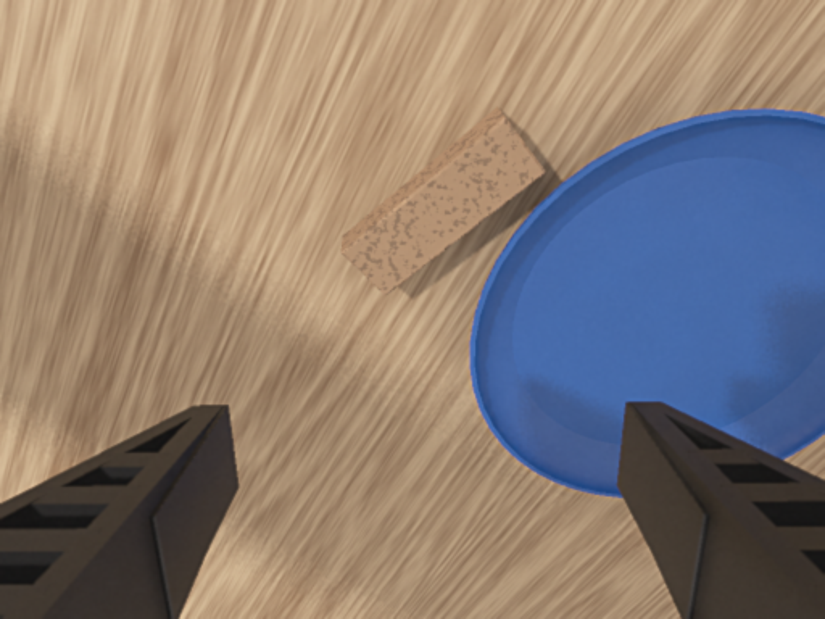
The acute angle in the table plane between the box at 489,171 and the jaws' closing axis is 39 degrees.
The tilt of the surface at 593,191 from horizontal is 24 degrees.
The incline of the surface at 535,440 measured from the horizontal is 34 degrees.
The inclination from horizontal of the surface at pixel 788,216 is 0 degrees.
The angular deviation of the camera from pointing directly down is 31 degrees.
